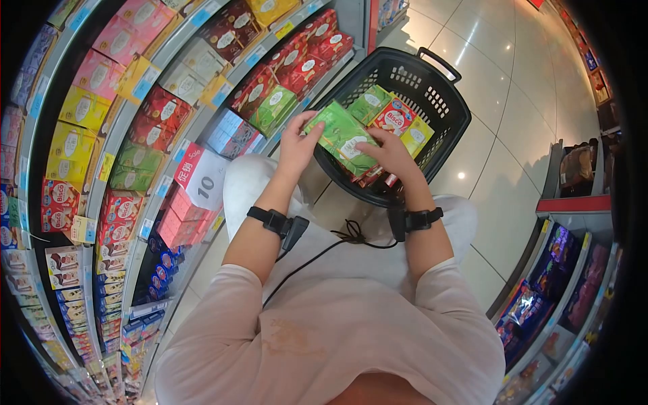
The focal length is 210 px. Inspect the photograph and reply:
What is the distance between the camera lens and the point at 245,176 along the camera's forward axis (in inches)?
15.87

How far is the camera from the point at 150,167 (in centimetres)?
52.4

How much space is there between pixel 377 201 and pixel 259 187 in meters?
0.293

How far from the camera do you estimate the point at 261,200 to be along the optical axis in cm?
37.5

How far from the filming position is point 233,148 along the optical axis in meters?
0.720

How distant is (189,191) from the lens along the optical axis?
64.6 cm

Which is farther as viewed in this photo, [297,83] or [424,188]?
[297,83]

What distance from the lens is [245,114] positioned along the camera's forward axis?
76.3 centimetres

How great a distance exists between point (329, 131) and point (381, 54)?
42.2cm

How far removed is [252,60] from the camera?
54.6 cm

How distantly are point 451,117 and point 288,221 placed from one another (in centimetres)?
62.6

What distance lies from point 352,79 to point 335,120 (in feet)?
0.982

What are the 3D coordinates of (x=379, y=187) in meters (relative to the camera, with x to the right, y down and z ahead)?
(0.283, -0.046, 0.840)

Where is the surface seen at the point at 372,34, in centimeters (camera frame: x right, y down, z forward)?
(28.0, -76.6, 71.9)

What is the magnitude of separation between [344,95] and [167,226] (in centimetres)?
83.3

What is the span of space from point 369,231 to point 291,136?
0.554 m

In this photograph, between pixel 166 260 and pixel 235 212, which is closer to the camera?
pixel 235 212

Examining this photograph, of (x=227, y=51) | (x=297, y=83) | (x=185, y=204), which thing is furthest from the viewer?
(x=297, y=83)

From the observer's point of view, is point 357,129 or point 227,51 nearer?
point 357,129

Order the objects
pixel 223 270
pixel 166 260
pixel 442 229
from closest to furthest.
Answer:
pixel 223 270
pixel 442 229
pixel 166 260

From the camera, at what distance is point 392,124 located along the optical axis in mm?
647

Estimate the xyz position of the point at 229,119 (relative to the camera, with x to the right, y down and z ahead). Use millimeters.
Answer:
(-295, -281, 661)

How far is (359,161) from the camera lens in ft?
1.406
